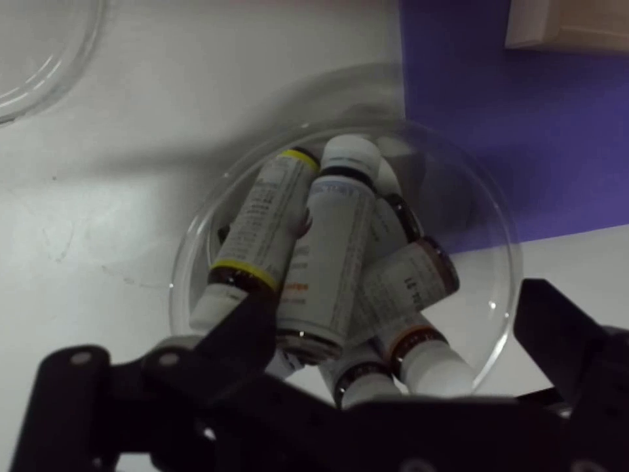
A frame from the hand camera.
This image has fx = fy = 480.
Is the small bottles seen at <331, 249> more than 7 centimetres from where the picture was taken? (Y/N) Y
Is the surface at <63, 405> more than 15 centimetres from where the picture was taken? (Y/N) N
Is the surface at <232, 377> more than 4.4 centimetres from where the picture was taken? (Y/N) Y
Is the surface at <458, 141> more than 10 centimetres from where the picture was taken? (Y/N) Y
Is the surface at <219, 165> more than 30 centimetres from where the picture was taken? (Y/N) N
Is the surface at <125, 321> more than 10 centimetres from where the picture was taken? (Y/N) Y
